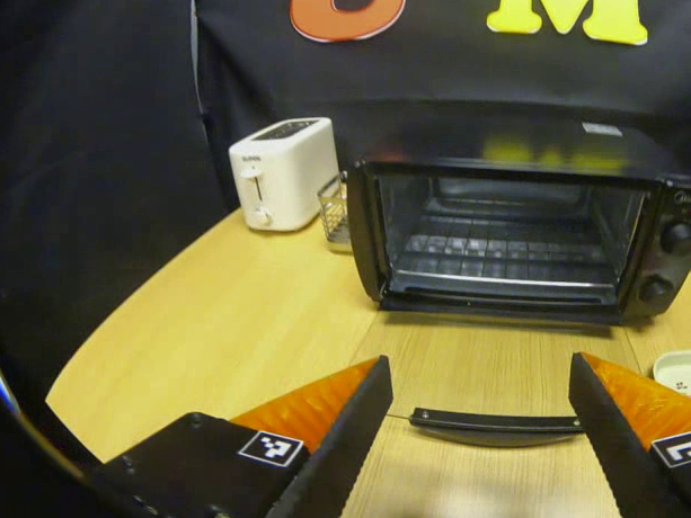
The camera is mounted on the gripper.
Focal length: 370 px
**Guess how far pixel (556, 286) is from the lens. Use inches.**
Measured from the camera, pixel (556, 286) is 12.4 inches away.

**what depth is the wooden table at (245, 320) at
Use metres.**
The range from the camera to the wooden table at (245, 320) is 0.421 metres.

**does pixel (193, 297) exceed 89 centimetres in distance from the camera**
no

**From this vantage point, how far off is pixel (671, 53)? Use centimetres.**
The depth of pixel (671, 53) is 34.4 centimetres.

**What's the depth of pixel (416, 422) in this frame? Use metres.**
Pixel (416, 422) has a depth from the camera of 0.260 metres.

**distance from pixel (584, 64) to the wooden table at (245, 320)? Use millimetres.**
Going straight from pixel (584, 64) to the wooden table at (245, 320) covers 710 millimetres.

